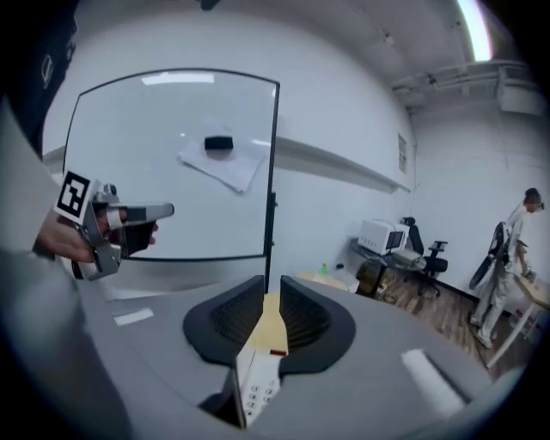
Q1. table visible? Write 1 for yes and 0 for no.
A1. 1

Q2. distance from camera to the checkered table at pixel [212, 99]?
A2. I don't see a checkered table.

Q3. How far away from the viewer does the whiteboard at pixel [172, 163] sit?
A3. 42 centimeters

